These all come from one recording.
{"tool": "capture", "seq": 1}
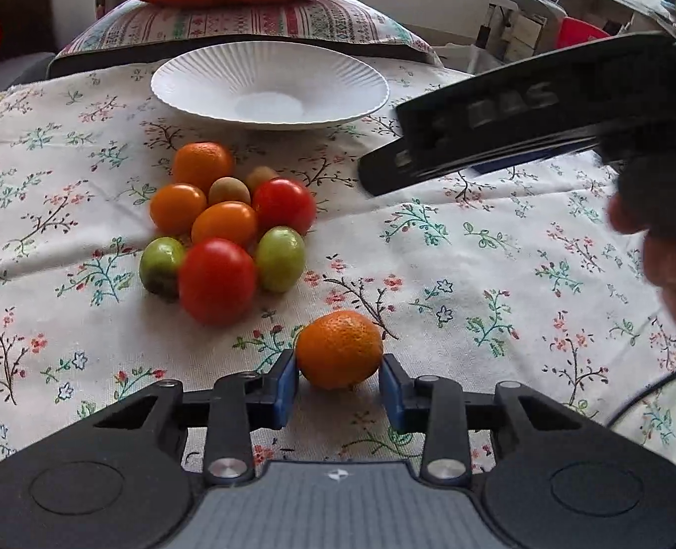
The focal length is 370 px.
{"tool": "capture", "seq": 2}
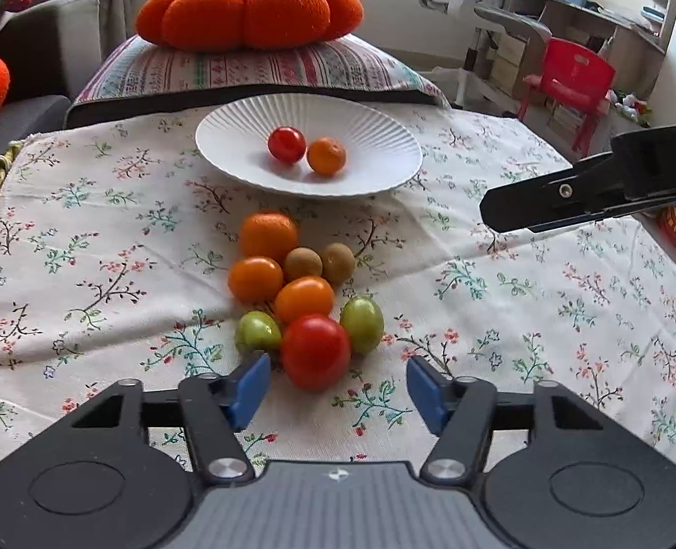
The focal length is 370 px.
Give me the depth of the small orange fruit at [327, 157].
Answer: It's about 33.1 centimetres away.
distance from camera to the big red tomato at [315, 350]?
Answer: 18.9 centimetres.
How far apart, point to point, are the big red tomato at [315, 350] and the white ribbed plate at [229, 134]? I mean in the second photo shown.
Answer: 25.0 centimetres
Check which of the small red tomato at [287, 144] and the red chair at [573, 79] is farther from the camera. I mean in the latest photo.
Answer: I think the red chair.
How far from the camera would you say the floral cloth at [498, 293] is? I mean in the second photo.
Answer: It's roughly 27.5 centimetres from the lens.
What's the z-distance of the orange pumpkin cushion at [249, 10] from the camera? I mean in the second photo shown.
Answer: It's 38.7 centimetres away.
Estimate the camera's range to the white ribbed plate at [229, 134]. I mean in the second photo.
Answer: Approximately 33.7 centimetres.
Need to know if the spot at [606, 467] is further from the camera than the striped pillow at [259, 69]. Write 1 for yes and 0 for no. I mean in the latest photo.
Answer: 0
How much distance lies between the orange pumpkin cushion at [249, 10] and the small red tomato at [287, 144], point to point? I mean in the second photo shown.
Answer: I get 24.3 centimetres.
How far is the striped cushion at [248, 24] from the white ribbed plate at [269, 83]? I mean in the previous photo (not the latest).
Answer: It comes to 14.7 centimetres.
